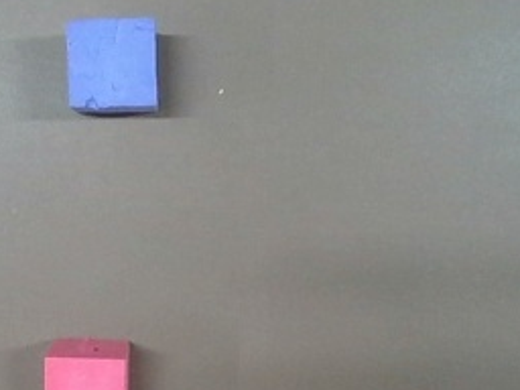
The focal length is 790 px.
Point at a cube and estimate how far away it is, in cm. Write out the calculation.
Pixel: (112, 49)
Opposite edges: (110, 18), (114, 111)
Apparent span = √((114 − 110)² + (111 − 18)²) = 93 px
Physical span ≈ 6.3 cm
Distance = focal length × physical span / apparent span = 790 × 6.3 / 93 = 53.5 cm
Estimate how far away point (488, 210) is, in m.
0.61
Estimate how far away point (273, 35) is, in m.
0.59
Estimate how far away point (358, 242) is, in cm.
61.9
